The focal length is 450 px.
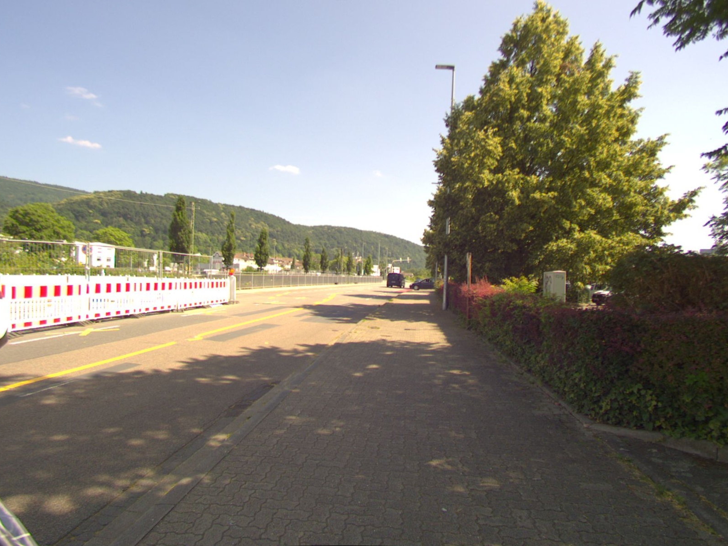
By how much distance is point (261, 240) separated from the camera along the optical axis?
1700 inches

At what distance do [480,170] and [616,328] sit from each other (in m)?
10.5

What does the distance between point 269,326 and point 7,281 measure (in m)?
7.17

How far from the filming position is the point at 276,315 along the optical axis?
52.3 ft

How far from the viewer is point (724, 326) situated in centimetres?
375

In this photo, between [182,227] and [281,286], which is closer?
[182,227]

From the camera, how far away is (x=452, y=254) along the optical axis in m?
17.4

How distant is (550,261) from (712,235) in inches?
437

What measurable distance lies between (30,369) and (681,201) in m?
19.4

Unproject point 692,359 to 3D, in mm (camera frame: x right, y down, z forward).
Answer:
(2714, 696, 3894)

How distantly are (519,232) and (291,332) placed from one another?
7786 millimetres

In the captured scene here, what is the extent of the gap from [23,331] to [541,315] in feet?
22.7

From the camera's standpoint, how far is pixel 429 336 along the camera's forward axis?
11434mm

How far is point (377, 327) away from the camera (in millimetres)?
12970

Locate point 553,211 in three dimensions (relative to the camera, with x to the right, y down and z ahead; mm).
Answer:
(5918, -1888, 14536)

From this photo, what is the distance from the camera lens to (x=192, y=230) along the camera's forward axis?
97.1 ft

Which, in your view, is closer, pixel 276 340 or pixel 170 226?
pixel 276 340

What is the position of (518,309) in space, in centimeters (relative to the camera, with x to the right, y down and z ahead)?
(252, 59, 757)

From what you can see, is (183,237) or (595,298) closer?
(183,237)

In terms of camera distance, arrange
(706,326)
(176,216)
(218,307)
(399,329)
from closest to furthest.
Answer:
(706,326) → (399,329) → (218,307) → (176,216)

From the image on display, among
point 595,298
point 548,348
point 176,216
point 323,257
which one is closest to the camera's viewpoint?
point 548,348

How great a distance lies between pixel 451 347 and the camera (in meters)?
9.50

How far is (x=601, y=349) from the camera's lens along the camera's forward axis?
452 centimetres
